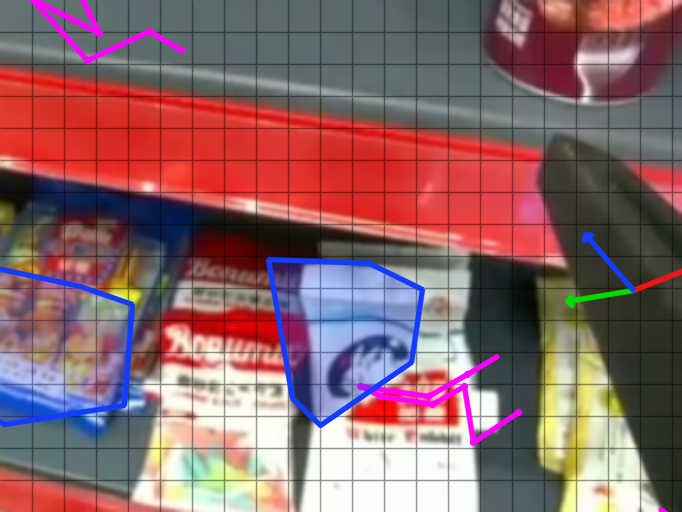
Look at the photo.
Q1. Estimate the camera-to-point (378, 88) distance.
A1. 28.4 cm

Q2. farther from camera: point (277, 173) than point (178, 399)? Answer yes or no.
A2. no

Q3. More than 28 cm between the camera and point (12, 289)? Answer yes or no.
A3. yes

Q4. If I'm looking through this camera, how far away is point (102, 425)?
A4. 60.1 cm

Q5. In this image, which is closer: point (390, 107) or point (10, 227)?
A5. point (390, 107)

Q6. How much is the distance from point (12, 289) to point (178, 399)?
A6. 18.4 cm

